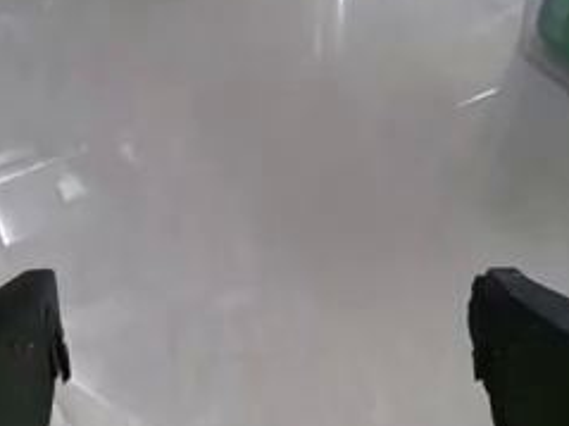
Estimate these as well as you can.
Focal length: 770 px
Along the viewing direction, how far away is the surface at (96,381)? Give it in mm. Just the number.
295
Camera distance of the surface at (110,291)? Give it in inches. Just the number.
12.6
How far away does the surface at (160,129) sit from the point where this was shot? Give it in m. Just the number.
0.382
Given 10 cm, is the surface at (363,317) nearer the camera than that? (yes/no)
no
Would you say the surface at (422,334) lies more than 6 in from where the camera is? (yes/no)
yes
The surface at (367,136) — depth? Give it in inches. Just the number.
14.9
